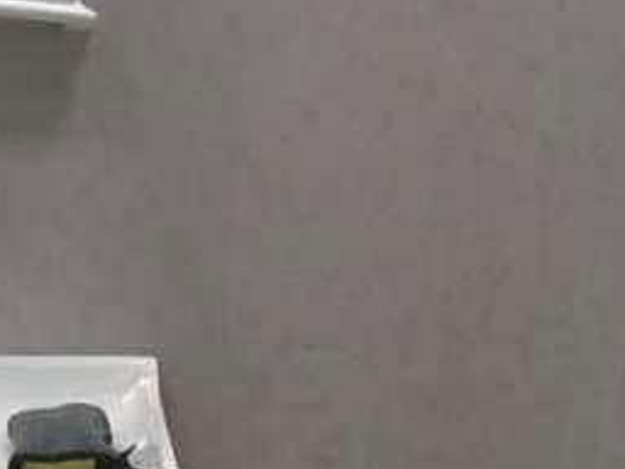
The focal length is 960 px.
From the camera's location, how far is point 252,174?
112.3 cm

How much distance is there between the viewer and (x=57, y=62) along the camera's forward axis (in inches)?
41.53

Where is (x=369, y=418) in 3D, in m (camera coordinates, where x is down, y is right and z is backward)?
(0.235, 0.073, -1.201)

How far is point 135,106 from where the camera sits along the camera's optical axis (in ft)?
3.548

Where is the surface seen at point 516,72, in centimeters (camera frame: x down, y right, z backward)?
(-20.2, 25.4, -117.9)

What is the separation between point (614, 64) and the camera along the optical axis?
120.6 cm

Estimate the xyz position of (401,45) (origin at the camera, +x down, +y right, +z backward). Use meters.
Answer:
(-0.225, 0.107, -1.140)

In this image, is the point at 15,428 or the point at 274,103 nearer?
the point at 15,428

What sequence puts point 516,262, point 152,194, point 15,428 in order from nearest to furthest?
point 15,428 → point 152,194 → point 516,262

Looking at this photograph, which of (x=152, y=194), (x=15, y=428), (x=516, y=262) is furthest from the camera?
(x=516, y=262)

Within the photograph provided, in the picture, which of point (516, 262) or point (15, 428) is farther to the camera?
point (516, 262)

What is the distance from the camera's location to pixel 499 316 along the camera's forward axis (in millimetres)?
1220

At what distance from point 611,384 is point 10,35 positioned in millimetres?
871

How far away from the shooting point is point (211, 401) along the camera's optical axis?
115.2cm

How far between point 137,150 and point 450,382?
1.603ft

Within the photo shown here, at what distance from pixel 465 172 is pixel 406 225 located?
3.94 inches

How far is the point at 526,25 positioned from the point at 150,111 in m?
0.470

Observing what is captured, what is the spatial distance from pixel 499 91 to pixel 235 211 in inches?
14.12

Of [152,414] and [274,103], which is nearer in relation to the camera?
[152,414]

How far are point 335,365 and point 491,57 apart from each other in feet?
1.399

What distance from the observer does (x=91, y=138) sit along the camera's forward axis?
1075 millimetres

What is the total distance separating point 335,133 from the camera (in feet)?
3.732

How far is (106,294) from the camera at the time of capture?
3.621ft
